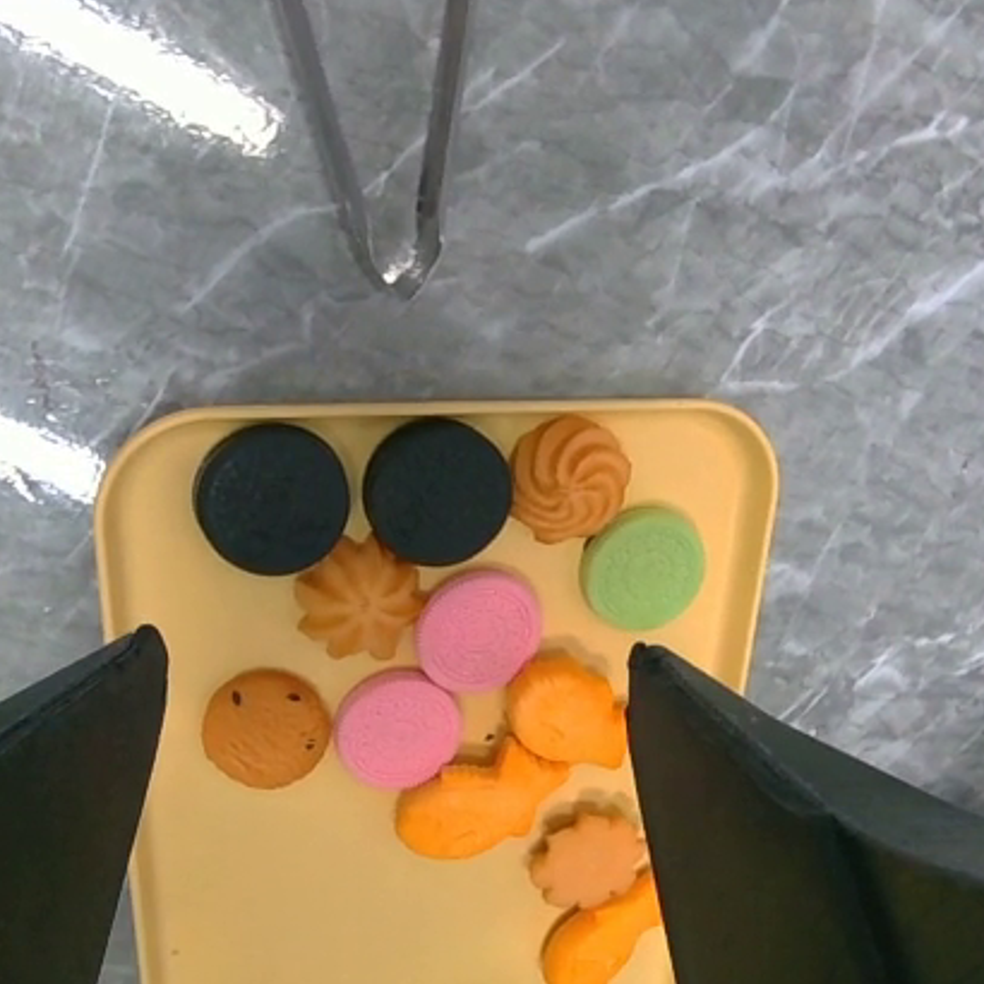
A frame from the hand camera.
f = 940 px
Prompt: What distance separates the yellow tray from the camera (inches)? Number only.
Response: 14.0

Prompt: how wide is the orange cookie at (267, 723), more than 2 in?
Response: no

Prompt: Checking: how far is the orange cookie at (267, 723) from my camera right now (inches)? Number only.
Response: 12.2

